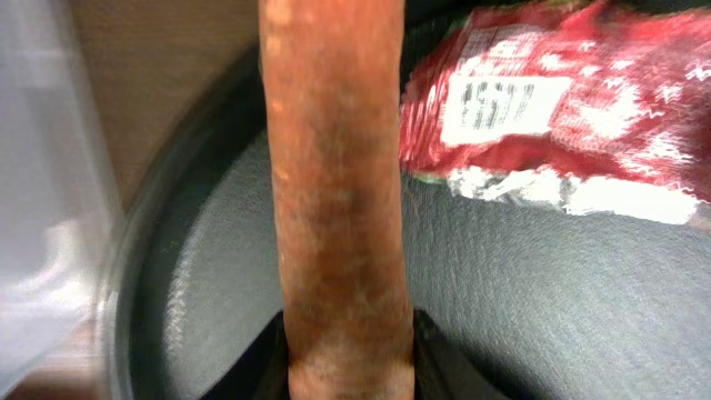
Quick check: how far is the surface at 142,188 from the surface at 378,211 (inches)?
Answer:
4.0 inches
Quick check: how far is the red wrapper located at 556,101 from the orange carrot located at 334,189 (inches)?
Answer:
2.5 inches
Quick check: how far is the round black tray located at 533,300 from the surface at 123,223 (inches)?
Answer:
6.5 inches
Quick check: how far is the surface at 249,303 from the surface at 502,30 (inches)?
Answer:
5.3 inches
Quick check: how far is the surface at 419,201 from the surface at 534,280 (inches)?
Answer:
2.1 inches
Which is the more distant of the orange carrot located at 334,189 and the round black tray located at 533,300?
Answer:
The round black tray
